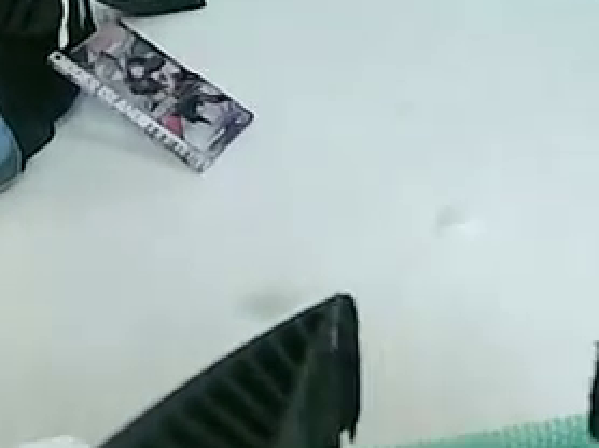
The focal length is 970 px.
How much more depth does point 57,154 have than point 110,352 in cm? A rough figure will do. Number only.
10

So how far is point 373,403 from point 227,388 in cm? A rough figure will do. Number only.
31

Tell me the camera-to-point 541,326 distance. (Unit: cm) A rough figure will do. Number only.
43

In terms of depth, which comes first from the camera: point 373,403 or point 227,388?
point 227,388

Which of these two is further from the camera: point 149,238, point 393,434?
point 149,238

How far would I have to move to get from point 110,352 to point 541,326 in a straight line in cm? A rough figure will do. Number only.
19

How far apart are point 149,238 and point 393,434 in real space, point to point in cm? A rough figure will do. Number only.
17

